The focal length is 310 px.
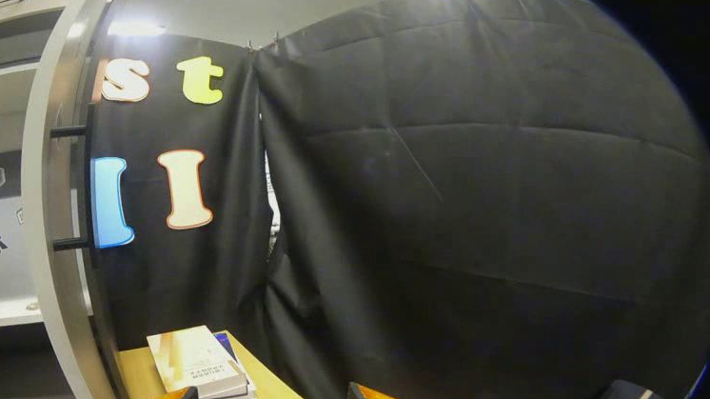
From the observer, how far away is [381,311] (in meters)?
0.815

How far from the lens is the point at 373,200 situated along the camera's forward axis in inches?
32.27

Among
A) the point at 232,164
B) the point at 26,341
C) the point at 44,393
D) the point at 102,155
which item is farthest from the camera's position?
the point at 232,164

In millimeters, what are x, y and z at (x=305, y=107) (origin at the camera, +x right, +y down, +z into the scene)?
(-147, -358, 977)

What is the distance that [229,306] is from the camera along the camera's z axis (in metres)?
0.985

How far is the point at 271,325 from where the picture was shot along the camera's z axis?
3.493 feet

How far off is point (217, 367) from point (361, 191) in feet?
2.060

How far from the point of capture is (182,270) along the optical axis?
852 millimetres

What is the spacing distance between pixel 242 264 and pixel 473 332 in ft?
2.744

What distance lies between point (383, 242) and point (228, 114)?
80.7 centimetres

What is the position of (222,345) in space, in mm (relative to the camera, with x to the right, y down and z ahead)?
(-328, 419, 629)

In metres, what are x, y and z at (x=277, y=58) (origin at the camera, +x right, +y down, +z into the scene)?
(-0.259, -0.667, 1.091)

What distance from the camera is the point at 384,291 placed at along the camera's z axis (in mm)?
811

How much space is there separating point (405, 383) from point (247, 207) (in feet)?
2.910

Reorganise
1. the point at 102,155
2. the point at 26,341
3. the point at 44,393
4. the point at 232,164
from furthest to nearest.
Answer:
the point at 232,164 > the point at 102,155 > the point at 26,341 > the point at 44,393

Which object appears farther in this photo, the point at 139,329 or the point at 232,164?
the point at 232,164

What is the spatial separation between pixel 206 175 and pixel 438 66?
0.847 meters

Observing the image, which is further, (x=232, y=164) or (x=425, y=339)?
(x=232, y=164)

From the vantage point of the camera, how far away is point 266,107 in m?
1.130

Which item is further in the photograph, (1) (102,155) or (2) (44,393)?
(1) (102,155)

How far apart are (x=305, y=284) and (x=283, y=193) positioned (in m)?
0.378

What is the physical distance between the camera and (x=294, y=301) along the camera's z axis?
40.28 inches

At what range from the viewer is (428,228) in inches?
28.63
